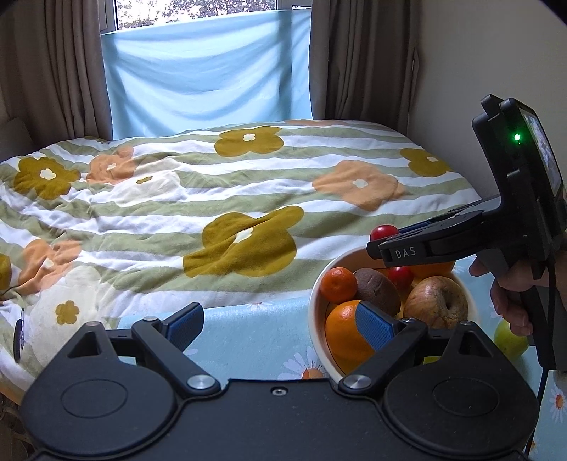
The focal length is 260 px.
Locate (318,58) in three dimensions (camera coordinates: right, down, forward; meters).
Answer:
(0.195, -0.933, 1.064)

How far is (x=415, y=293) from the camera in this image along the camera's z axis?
0.758 feet

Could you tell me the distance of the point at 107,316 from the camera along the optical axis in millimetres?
468

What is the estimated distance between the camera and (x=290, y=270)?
21.67 inches

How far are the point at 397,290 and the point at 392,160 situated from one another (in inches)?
31.35

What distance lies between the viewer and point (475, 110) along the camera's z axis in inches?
30.18

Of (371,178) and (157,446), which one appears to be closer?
(157,446)

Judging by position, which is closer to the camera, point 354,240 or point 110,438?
point 110,438

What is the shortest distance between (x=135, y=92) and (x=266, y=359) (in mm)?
1481

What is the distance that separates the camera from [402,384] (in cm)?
5.7

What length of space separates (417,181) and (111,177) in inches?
44.94

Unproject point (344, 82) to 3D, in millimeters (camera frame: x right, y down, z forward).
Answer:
(341, -858, 1161)

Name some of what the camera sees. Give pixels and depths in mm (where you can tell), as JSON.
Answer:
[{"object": "white bowl", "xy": [320, 283], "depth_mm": 263}, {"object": "daisy cloth", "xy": [248, 329], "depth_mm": 271}, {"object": "blotchy apple", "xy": [437, 301], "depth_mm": 210}, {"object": "green fruit", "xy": [509, 338]}, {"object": "mandarin", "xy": [338, 284], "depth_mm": 252}, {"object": "big orange", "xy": [345, 329], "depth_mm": 218}]

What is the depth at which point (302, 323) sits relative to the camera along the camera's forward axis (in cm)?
27.7

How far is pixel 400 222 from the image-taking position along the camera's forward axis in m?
0.659

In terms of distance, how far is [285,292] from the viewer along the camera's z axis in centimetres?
51.8

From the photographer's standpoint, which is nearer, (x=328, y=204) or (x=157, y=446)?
(x=157, y=446)

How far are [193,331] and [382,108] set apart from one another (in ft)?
5.004
